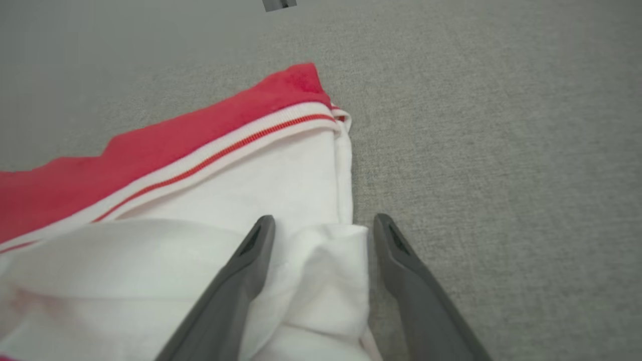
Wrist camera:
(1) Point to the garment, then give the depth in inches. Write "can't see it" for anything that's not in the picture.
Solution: (225, 190), 4.7in
